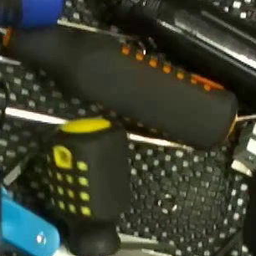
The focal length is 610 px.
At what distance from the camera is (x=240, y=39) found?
0.269 metres

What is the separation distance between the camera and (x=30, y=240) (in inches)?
10.09

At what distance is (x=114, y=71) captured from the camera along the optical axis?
0.254m

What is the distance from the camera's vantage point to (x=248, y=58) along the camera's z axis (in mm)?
269

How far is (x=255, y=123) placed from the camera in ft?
0.956

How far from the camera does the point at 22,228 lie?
0.254 m

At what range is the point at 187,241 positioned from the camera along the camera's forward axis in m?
0.299

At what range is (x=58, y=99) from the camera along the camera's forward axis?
26.7 centimetres
